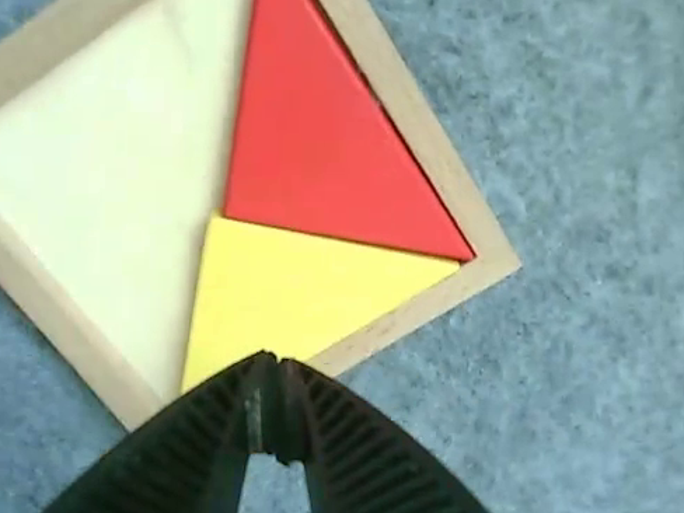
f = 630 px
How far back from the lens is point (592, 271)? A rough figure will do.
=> about 183 mm
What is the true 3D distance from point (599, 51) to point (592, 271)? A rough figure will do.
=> about 60 mm
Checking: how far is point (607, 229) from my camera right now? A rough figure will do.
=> about 180 mm
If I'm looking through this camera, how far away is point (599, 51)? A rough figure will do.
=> about 165 mm
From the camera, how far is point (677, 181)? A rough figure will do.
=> about 176 mm
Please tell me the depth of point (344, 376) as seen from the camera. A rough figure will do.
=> about 189 mm
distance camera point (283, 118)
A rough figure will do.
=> about 155 mm
